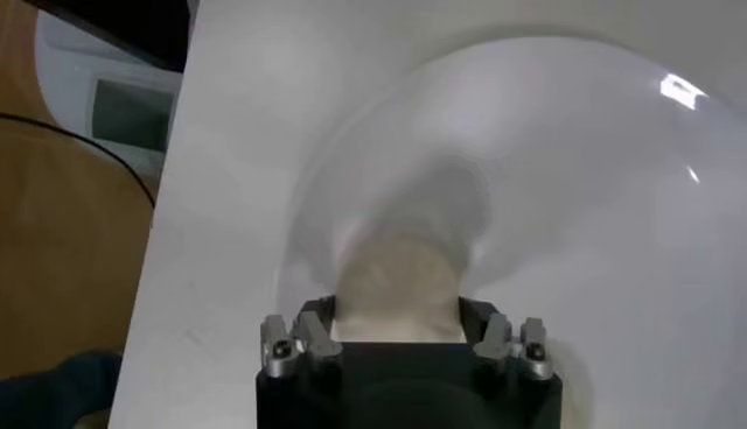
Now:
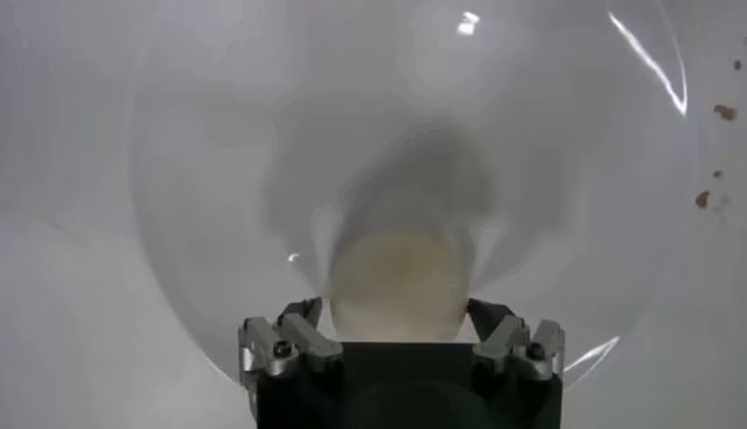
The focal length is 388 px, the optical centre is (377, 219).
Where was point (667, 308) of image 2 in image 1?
out of view
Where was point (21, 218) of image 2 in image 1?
[167, 334]
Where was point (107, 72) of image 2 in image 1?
[253, 208]
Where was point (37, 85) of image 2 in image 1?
[195, 219]
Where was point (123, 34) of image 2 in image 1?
[269, 176]
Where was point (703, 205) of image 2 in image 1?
out of view
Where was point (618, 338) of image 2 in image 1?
out of view
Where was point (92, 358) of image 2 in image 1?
out of view
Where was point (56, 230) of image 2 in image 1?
[195, 346]
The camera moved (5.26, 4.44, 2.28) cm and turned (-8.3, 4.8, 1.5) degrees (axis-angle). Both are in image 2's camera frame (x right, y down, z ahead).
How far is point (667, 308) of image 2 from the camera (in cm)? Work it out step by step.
In image 1: out of view, so can't triangulate
Depth: about 25.1 cm
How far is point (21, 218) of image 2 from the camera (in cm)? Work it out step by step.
In image 1: (167, 334)
Lens distortion: small
Without the rotation = (167, 334) rotated by (8.3, -4.8, -1.5) degrees = (133, 285)
Disparity in x = 133 - 21 = 112 px
Pixels from centre = 133 - 377 = -244 px
Depth = (focal length * move right - pixels from centre * move ahead) / disparity = (388 * 5.26 - (-244) * 2.28) / 112 = (2040.88 - (-556.32)) / 112 = 2597.2 / 112 = 23.2 cm
